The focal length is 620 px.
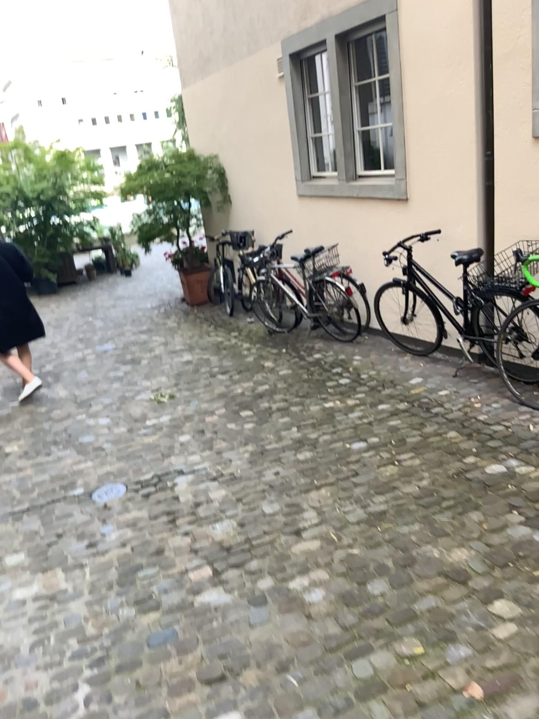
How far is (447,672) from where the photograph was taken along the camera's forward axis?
191 centimetres

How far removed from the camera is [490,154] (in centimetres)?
410

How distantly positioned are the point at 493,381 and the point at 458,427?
2.68ft

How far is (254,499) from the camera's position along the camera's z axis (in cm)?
311

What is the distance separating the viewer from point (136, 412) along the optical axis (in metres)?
4.64

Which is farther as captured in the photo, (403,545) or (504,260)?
(504,260)

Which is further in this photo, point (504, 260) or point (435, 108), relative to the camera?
point (435, 108)

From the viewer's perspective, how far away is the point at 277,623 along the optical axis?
7.33 feet

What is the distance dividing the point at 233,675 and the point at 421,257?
12.2ft

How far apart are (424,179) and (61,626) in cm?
399

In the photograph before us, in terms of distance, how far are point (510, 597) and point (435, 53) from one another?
3.77 meters

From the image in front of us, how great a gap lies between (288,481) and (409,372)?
1.92 metres

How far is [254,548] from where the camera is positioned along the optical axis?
8.86ft

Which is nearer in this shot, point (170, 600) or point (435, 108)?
point (170, 600)

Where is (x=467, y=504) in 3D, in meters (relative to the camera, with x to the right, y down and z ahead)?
(0.90, 0.66, 2.80)

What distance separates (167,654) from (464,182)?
367 cm

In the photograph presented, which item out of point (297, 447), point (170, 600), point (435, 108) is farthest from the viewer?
point (435, 108)

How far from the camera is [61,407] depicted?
16.4 ft

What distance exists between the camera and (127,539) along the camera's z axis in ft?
9.54

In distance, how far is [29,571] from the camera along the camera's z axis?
2738 mm

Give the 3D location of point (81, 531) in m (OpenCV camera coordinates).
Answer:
(-0.92, 0.84, 3.03)

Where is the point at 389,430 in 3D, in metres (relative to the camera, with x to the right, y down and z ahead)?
(0.73, 0.43, 3.76)

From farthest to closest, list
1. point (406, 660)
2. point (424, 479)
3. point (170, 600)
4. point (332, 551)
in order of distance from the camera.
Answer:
point (424, 479), point (332, 551), point (170, 600), point (406, 660)
